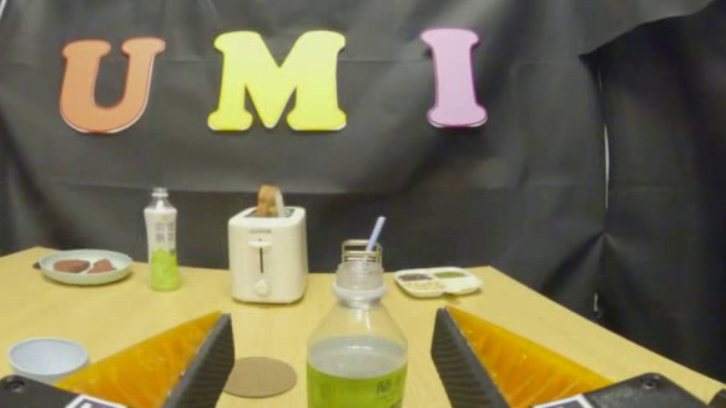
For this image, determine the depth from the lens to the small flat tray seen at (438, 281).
Approximately 758 millimetres.
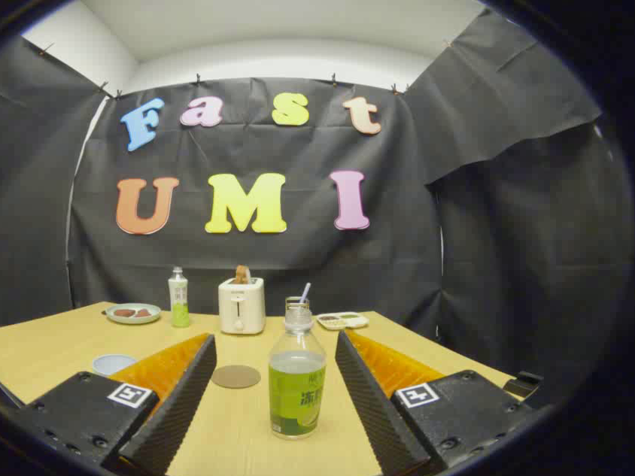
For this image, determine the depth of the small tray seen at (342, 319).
Approximately 758 millimetres.
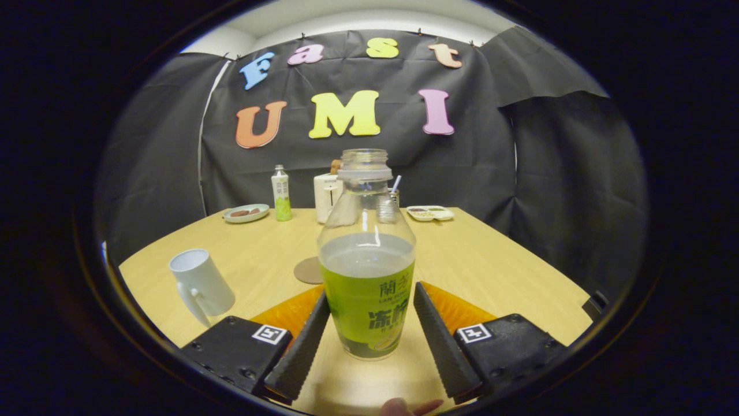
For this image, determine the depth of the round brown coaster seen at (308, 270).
Approximately 307 millimetres.
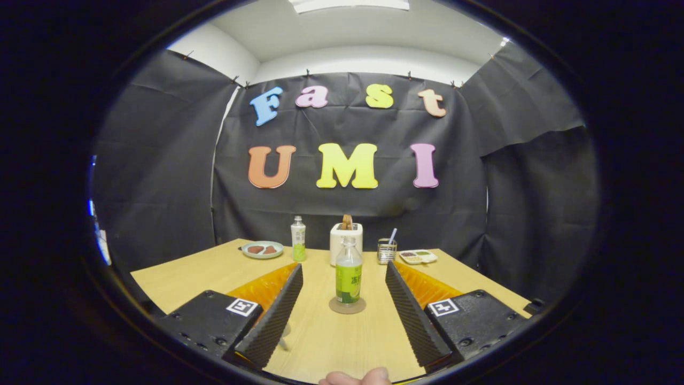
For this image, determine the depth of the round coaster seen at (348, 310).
Approximately 326 millimetres.
